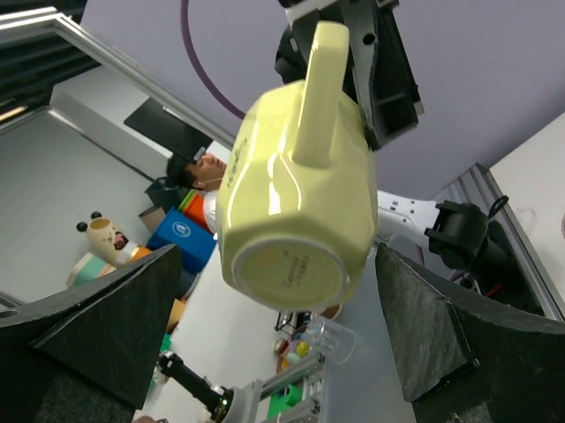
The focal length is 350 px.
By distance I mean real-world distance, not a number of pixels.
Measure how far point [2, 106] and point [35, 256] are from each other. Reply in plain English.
I get 1.27m.
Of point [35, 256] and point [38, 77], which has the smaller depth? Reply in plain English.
Point [35, 256] sits closer.
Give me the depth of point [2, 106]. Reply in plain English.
It's roughly 2.63m from the lens.
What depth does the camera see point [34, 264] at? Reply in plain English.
2.27m.
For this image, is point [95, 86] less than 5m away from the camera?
Yes.
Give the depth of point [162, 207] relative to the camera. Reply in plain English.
About 2.79m.
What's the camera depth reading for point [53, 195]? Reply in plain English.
Close to 2.59m.
